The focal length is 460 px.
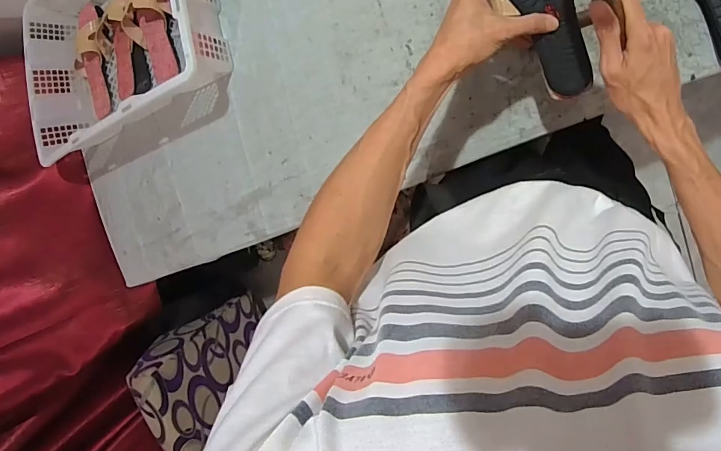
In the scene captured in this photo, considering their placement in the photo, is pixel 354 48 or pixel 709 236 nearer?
pixel 709 236

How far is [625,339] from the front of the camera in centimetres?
20.8

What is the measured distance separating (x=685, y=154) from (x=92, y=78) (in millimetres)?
1023

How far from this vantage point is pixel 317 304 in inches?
13.79

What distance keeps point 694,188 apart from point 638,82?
11.3 centimetres

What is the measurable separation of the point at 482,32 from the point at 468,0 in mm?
39

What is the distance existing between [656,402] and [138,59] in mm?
932

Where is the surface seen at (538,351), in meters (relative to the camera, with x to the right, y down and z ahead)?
(0.086, 0.067, 0.217)

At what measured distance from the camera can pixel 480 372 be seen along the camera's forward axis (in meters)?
0.219

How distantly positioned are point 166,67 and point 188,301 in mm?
872

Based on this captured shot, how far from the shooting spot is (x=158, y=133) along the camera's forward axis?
32.66 inches

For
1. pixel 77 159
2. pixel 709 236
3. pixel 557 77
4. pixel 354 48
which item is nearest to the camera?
pixel 709 236

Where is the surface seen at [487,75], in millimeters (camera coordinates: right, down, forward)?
(180, -215, 618)

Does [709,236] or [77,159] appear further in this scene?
[77,159]

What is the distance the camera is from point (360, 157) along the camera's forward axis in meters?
0.414

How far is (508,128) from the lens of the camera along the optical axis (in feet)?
2.042

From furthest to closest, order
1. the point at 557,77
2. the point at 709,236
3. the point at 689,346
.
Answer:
the point at 557,77, the point at 709,236, the point at 689,346

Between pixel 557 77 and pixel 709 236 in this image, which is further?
pixel 557 77

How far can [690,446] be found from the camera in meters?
0.143

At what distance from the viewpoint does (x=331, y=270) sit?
40.1 cm

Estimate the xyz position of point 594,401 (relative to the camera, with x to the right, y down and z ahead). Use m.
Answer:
(0.099, 0.085, 0.180)

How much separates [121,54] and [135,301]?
0.552m

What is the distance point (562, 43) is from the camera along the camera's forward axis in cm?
43.6
